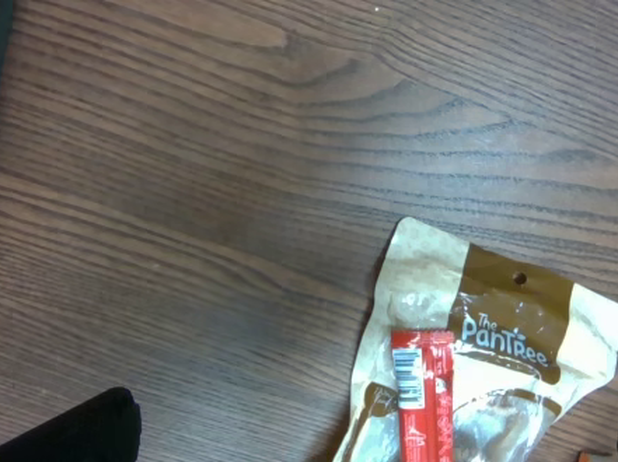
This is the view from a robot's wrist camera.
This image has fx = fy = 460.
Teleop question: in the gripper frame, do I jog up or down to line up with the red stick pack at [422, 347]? Down.
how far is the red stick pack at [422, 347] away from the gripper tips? 6in.
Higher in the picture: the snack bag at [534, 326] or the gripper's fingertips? The snack bag at [534, 326].
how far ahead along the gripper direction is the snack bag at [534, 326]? 6in.
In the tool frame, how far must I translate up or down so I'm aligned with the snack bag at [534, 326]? 3in down.
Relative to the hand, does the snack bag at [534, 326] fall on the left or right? Right.
